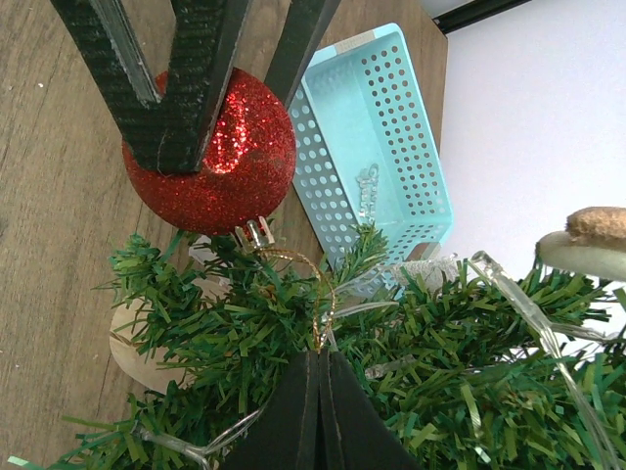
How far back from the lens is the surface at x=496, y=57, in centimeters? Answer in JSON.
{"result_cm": 71.6}
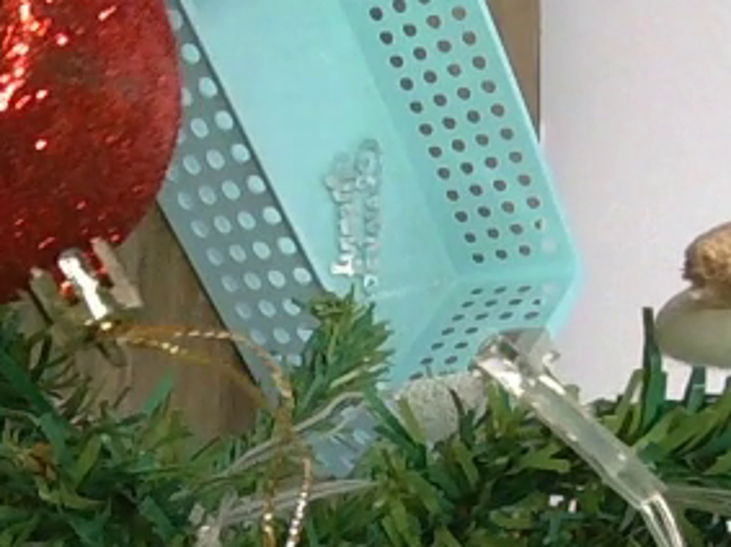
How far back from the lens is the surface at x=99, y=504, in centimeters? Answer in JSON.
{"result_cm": 13.3}
